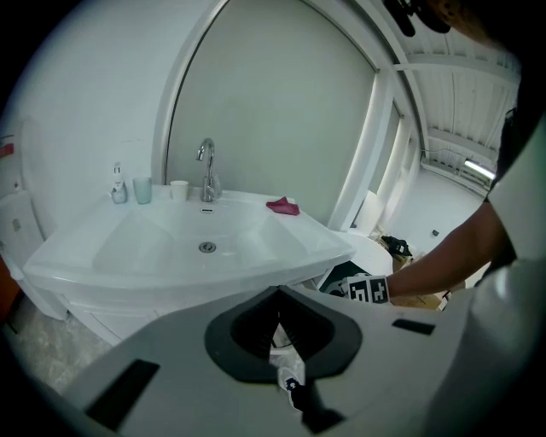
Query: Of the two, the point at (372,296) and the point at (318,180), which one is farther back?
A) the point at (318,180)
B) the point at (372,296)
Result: A
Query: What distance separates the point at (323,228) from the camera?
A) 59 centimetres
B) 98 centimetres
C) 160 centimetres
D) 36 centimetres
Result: A
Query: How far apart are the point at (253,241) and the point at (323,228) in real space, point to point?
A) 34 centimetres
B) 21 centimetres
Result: A
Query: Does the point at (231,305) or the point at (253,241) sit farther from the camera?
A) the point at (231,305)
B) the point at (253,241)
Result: B
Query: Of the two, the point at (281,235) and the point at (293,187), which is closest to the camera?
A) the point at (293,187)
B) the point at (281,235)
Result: B
